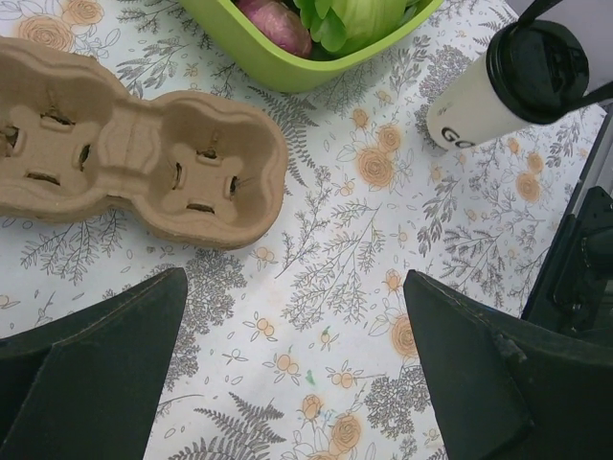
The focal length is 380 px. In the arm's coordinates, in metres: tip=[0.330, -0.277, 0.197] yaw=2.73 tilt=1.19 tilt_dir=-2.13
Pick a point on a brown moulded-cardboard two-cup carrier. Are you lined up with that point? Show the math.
Brown moulded-cardboard two-cup carrier: pixel (192, 160)
Spot straight below the gripper: (221, 311)
Error right in the picture ~ -0.036 m
Error up in the picture ~ 0.114 m
Picture right, in the arm's axes = (cos(yaw), sin(yaw)) = (cos(2.73), sin(2.73)) = (-0.916, 0.400)
Picture up, in the arm's axes = (-sin(yaw), cos(yaw)) = (-0.400, -0.916)
Move = error right * picture right + error up * picture up = -0.036 * (-0.916, 0.400) + 0.114 * (-0.400, -0.916) = (-0.013, -0.119) m
Target = tip + move = (0.330, -0.277) + (-0.013, -0.119) = (0.317, -0.396) m
Length of the move = sqrt((-0.013)**2 + (-0.119)**2) = 0.120 m
Lined up (within 0.02 m)? 0.120 >= 0.02, so no
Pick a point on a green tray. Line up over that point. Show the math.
Green tray: pixel (283, 72)
Spot straight below the gripper: (221, 311)
Error right in the picture ~ 0.026 m
Error up in the picture ~ 0.188 m
Picture right, in the arm's axes = (cos(yaw), sin(yaw)) = (cos(2.73), sin(2.73)) = (-0.916, 0.400)
Picture up, in the arm's axes = (-sin(yaw), cos(yaw)) = (-0.400, -0.916)
Move = error right * picture right + error up * picture up = 0.026 * (-0.916, 0.400) + 0.188 * (-0.400, -0.916) = (-0.099, -0.162) m
Target = tip + move = (0.330, -0.277) + (-0.099, -0.162) = (0.231, -0.439) m
Length of the move = sqrt((-0.099)**2 + (-0.162)**2) = 0.190 m
Already lined up (within 0.02 m)? 0.190 >= 0.02, so no
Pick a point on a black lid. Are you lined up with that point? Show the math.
Black lid: pixel (537, 61)
Spot straight below the gripper: (221, 311)
Error right in the picture ~ 0.215 m
Error up in the picture ~ 0.194 m
Picture right, in the arm's axes = (cos(yaw), sin(yaw)) = (cos(2.73), sin(2.73)) = (-0.916, 0.400)
Picture up, in the arm's axes = (-sin(yaw), cos(yaw)) = (-0.400, -0.916)
Move = error right * picture right + error up * picture up = 0.215 * (-0.916, 0.400) + 0.194 * (-0.400, -0.916) = (-0.275, -0.092) m
Target = tip + move = (0.330, -0.277) + (-0.275, -0.092) = (0.055, -0.369) m
Length of the move = sqrt((-0.275)**2 + (-0.092)**2) = 0.290 m
Lined up (within 0.02 m)? 0.290 >= 0.02, so no
